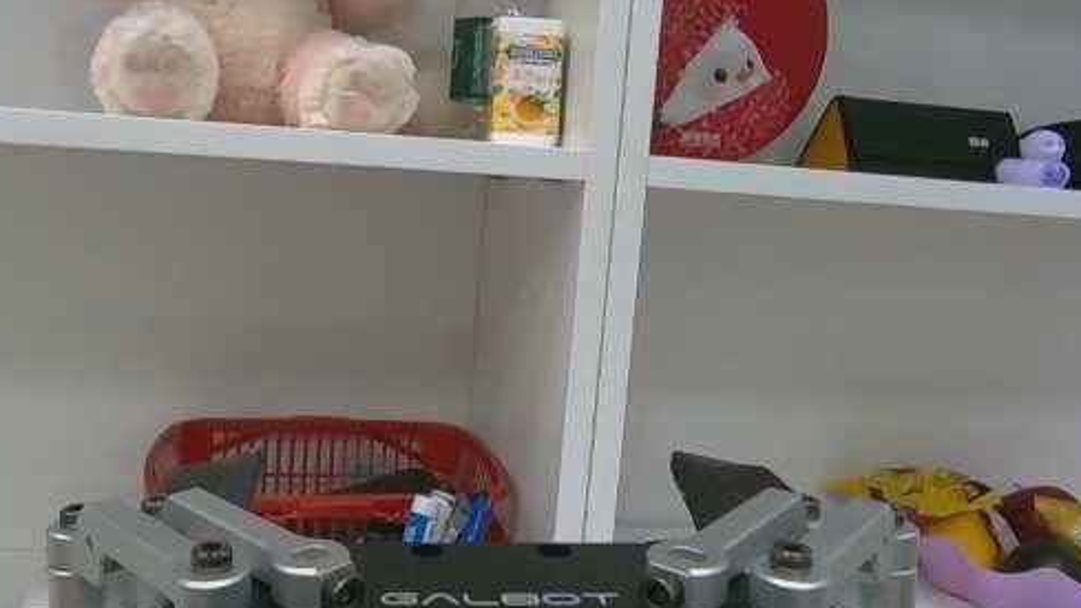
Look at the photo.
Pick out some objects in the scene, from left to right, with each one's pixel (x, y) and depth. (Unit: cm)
red plastic basket: [306, 458], 72.1 cm
black box: [852, 133], 68.2 cm
yellow snack bag: [929, 494], 74.1 cm
purple rubber duck: [1040, 164], 61.2 cm

